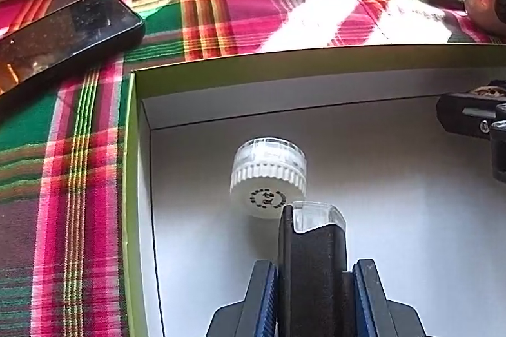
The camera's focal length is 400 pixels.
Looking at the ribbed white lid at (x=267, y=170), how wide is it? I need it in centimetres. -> 2.6 centimetres
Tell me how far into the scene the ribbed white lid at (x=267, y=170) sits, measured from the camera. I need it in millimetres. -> 133 millimetres
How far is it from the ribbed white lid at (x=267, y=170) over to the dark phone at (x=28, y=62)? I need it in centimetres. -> 17.1 centimetres
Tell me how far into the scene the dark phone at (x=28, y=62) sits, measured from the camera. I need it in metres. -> 0.182 metres
